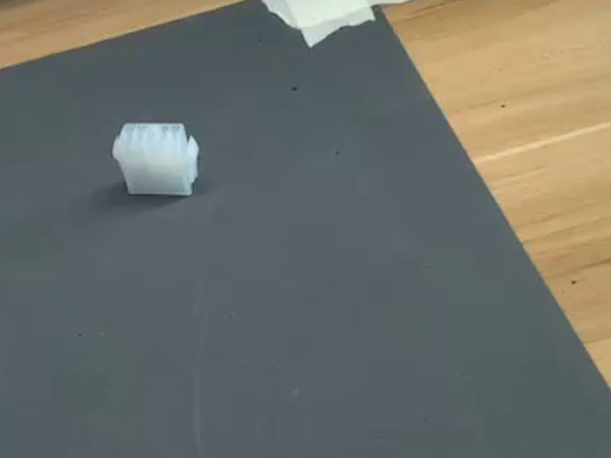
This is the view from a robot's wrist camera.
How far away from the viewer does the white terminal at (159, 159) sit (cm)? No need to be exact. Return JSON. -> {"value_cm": 37}
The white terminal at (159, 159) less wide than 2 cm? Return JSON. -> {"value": false}
